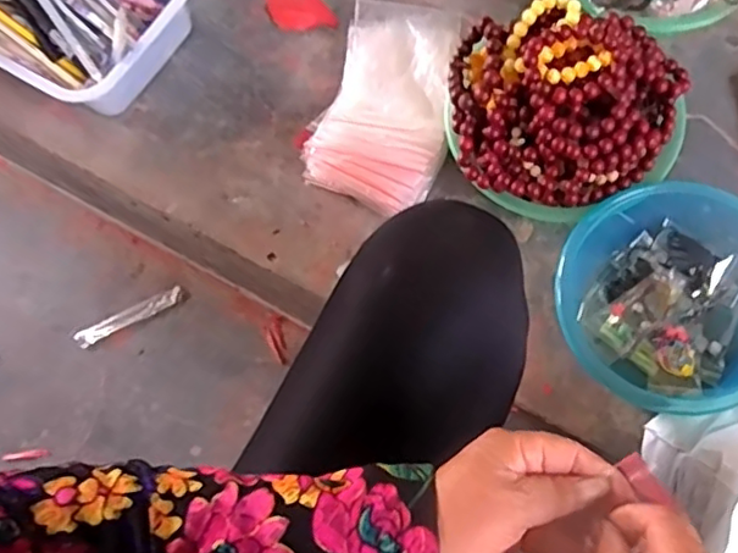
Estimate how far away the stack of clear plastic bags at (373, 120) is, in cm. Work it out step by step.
Edges: (430, 8), (359, 203)
Physical size ≈ 22.8 cm
Size in pixels = sqrt((430 - 359)^2 + (203 - 8)^2) = 208 px
Focal length ≈ 690 px
Distance = focal length * physical size / size in pixels = 690 * 22.8 / 208 = 75.6 cm
